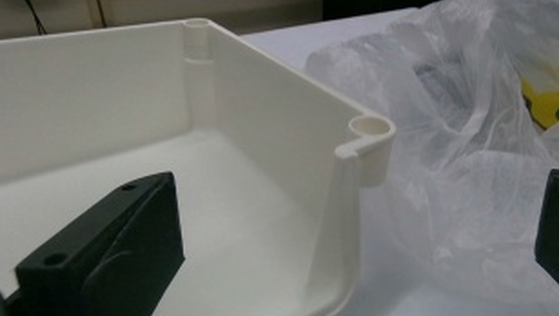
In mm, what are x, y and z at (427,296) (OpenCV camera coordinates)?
(72, 68, 185)

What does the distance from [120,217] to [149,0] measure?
63.22 inches

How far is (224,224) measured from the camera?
224mm

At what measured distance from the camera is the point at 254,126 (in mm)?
254

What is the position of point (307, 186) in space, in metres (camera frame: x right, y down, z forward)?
(0.016, 0.016, 0.216)

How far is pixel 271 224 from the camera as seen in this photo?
222mm

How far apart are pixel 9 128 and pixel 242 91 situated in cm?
13.8

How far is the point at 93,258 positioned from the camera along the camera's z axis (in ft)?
0.217

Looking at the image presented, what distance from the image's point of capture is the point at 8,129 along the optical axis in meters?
0.250

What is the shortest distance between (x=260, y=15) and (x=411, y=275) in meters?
1.764

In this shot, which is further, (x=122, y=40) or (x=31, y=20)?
(x=31, y=20)

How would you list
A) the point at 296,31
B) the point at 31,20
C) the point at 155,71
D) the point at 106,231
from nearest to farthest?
the point at 106,231
the point at 155,71
the point at 296,31
the point at 31,20

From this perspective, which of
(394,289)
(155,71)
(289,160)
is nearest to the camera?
(394,289)

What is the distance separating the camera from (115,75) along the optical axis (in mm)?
268

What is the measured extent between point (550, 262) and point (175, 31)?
25.9 cm

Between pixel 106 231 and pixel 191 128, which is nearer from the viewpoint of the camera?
pixel 106 231

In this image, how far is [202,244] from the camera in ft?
0.697

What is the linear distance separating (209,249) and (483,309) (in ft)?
0.456

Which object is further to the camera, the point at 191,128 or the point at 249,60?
the point at 191,128

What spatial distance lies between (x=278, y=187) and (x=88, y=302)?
18.3 cm

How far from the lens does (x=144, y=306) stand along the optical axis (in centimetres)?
8.0

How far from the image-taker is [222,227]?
222mm

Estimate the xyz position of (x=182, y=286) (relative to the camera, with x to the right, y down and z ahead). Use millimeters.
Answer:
(-45, 60, 190)
